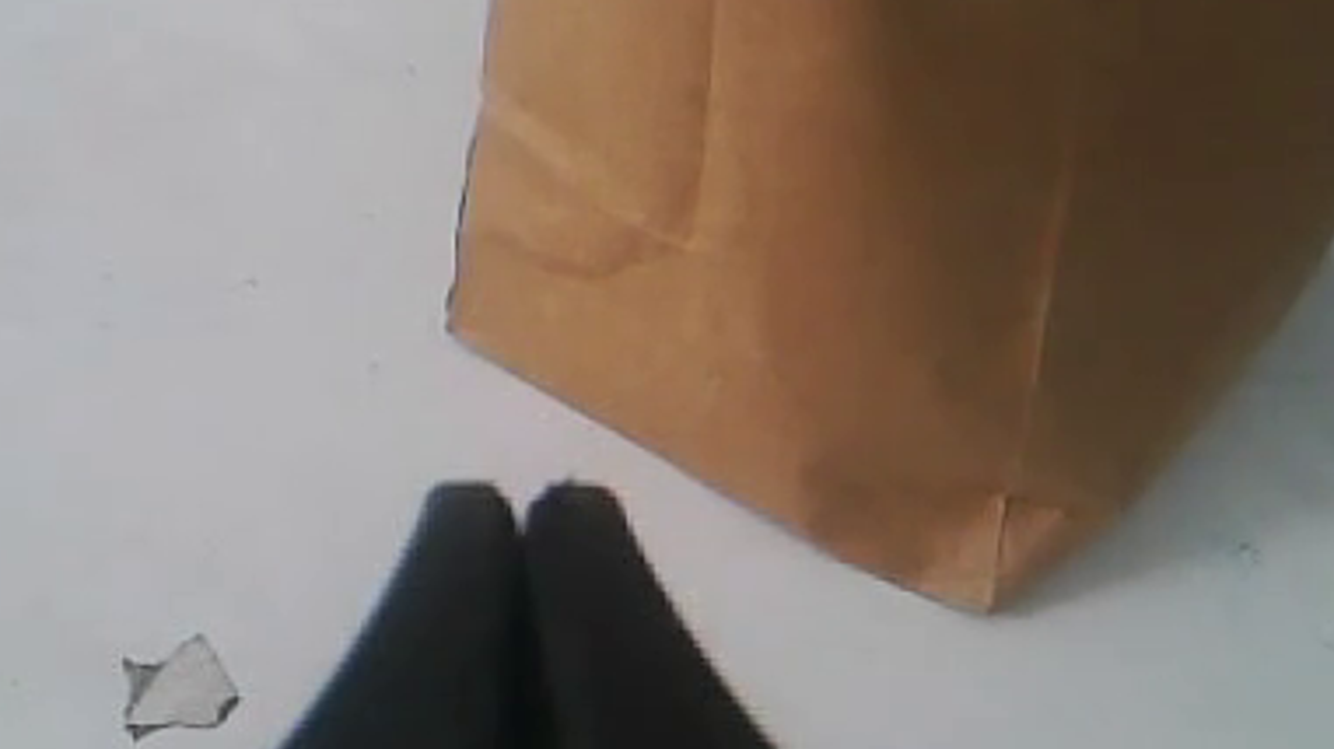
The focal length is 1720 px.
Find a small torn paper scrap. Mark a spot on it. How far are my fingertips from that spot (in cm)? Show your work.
Where the fingertips would meet: pixel (524, 607), depth ~ 12.0 cm
Small torn paper scrap: pixel (190, 691), depth ~ 32.4 cm
Ahead = object depth - fingertip depth = 32.4 - 12.0 = 20.4 cm
Right of the fingertips ~ -6.0 cm
Down from the fingertips ~ 7.0 cm
Distance = sqrt(ahead**2 + right**2 + down**2) = sqrt(20.4**2 + (-6.0)**2 + 7.0**2) = 22.4 cm
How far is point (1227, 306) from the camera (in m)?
0.358
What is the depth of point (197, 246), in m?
0.446
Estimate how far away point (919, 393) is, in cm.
33.0
